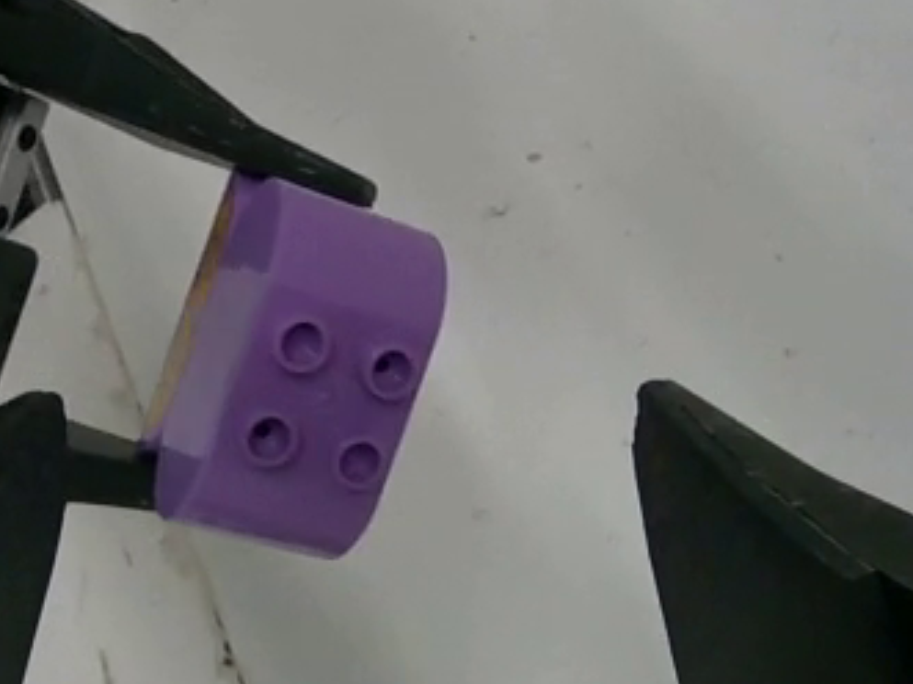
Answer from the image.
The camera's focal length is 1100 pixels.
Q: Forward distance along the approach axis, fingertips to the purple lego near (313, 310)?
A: About 28 millimeters.
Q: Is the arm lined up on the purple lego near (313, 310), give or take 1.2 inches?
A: Yes.
